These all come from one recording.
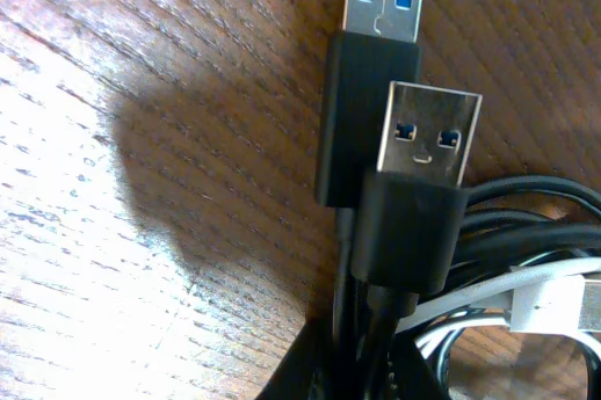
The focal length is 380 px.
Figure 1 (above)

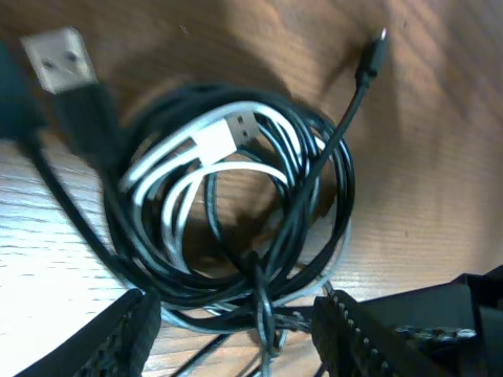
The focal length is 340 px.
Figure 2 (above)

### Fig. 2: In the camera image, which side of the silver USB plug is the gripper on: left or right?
right

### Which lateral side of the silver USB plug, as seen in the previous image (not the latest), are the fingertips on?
left

